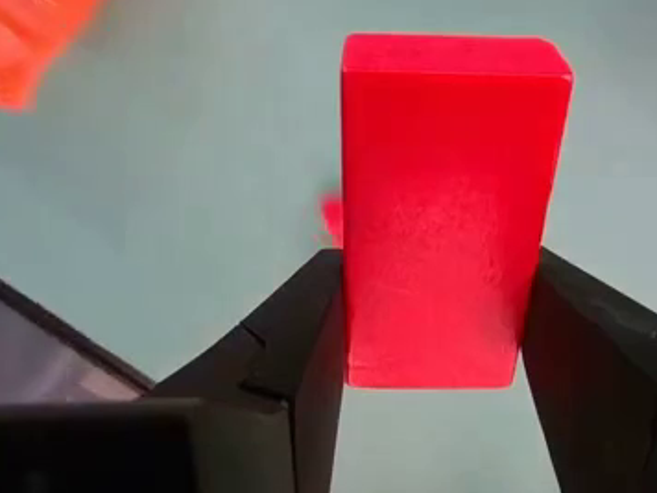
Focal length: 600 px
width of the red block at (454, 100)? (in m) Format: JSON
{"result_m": 0.030}
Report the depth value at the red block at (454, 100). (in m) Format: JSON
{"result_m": 0.079}
